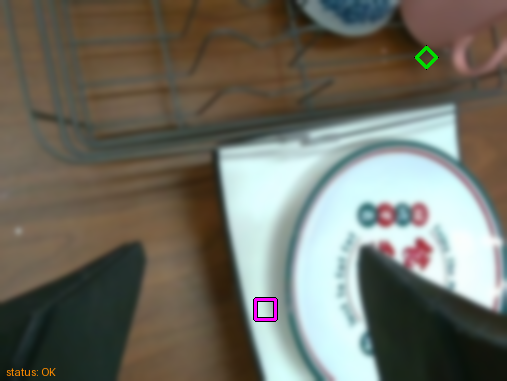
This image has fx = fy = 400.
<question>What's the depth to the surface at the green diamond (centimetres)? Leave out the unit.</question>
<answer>40</answer>
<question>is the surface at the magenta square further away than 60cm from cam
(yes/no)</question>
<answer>no</answer>
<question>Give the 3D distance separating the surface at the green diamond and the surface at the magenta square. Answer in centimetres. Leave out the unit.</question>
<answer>31</answer>
